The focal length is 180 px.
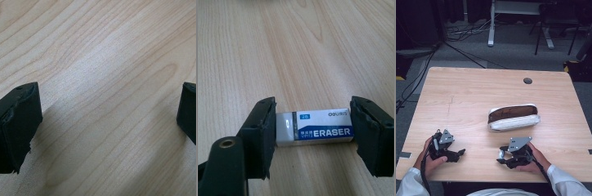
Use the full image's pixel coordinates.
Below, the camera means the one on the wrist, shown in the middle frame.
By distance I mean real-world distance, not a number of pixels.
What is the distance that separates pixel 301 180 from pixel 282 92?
0.188 ft

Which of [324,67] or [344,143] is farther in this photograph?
[324,67]

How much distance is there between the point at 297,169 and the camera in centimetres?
9.7

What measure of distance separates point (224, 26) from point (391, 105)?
0.493 feet

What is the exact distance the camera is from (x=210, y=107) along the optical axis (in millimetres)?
117

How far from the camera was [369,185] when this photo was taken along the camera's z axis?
0.303 feet

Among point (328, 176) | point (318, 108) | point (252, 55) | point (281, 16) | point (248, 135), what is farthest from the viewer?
point (281, 16)

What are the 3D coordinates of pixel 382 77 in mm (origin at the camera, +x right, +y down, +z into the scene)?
(63, -15, 128)

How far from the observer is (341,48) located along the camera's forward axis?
0.472 ft

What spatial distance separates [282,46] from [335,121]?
7.9cm

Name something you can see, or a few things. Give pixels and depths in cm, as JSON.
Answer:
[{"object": "white eraser", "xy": [322, 127], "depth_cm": 9.9}]

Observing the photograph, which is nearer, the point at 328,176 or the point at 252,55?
the point at 328,176

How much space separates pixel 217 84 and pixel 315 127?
0.077 m

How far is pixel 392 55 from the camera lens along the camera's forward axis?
13.8 centimetres

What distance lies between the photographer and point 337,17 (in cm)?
16.5

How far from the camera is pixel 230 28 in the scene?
15.7 centimetres

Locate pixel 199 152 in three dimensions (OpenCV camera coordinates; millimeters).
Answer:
(-55, 31, 102)

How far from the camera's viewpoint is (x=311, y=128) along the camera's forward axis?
0.324 feet
